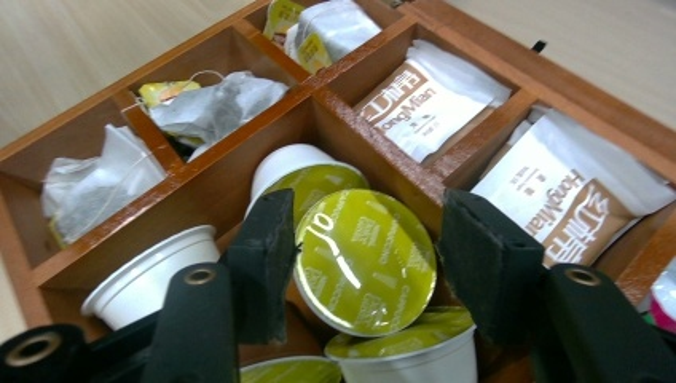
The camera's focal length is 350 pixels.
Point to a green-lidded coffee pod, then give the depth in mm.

<365, 264>, 118 millimeters

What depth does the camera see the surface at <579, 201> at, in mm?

125

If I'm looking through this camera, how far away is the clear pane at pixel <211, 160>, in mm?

no clear pane visible

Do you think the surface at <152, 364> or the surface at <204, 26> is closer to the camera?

surface at <152, 364>

